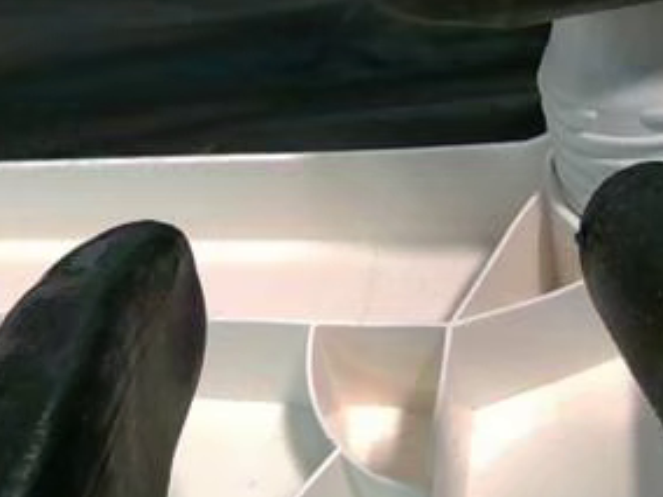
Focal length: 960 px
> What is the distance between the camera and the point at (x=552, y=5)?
145mm.
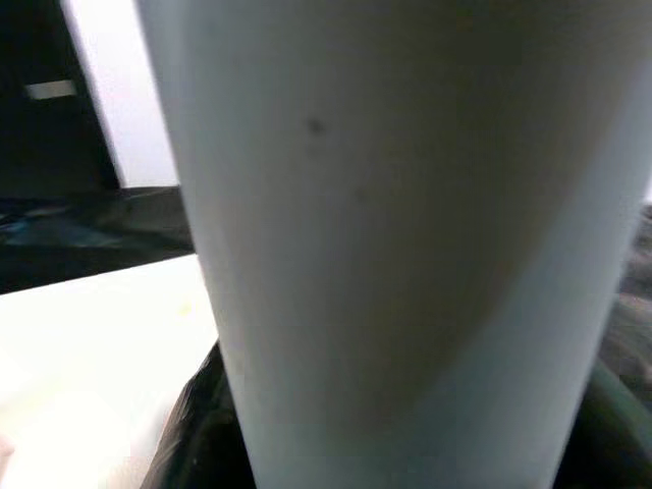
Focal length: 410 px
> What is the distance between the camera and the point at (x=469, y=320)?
49mm.
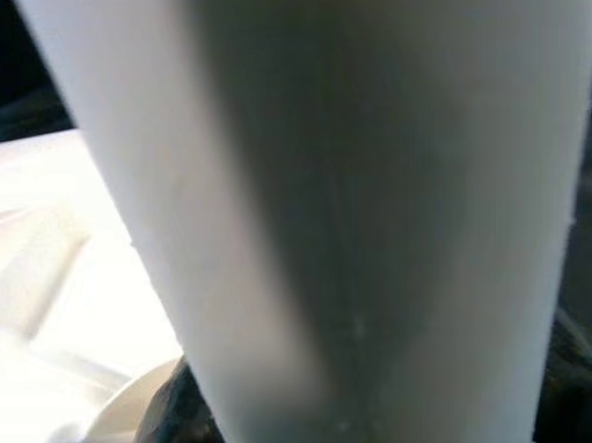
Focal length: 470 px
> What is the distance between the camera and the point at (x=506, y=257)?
47mm.
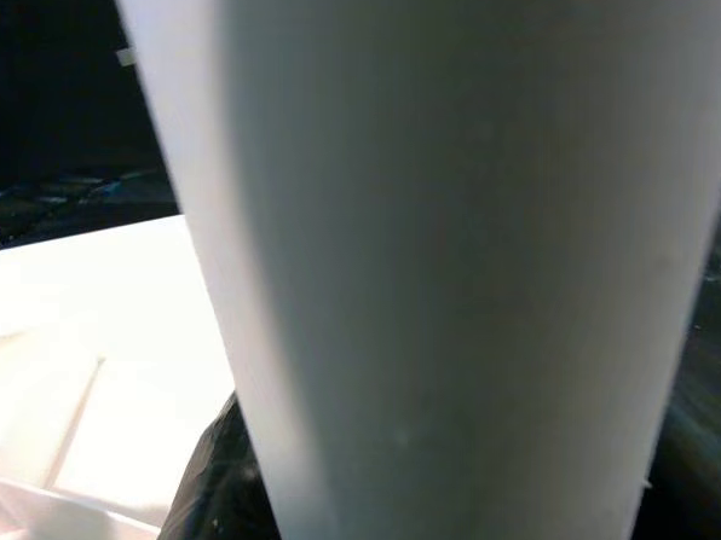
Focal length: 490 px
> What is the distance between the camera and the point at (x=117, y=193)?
399mm.
